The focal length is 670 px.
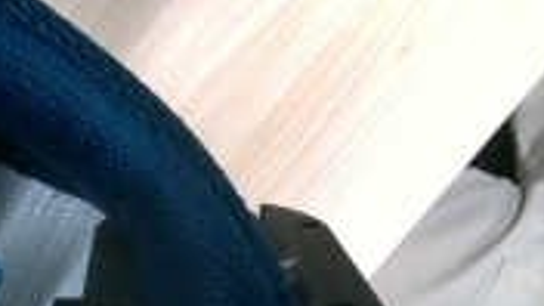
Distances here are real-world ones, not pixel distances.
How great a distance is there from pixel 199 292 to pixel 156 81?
1.007 ft

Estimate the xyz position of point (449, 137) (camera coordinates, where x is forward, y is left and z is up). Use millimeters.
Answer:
(412, -98, 7)

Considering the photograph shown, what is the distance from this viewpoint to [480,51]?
41.5cm

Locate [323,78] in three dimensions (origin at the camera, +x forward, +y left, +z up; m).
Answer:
(0.393, -0.026, 0.041)

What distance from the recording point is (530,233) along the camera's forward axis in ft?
1.693

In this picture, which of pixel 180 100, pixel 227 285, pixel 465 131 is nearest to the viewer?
pixel 227 285

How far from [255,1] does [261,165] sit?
0.090 m

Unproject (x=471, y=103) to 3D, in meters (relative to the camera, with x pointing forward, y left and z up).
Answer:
(0.415, -0.110, 0.027)

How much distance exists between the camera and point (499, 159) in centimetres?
60.2

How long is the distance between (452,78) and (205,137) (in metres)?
0.145

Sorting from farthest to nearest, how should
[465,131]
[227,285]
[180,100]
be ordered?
[465,131] > [180,100] > [227,285]

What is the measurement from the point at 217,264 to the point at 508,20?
37.8 centimetres

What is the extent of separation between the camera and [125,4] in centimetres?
36.5

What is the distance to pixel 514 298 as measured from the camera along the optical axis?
495mm

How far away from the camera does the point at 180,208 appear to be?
8.0cm

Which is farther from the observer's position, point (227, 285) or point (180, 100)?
point (180, 100)

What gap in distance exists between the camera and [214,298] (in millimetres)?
73

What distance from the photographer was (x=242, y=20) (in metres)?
0.382

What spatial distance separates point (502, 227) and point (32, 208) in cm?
44.6

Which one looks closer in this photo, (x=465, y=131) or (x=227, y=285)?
(x=227, y=285)

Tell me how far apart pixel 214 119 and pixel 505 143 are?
0.306 metres

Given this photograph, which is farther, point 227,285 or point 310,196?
point 310,196

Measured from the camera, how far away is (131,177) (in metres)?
0.082
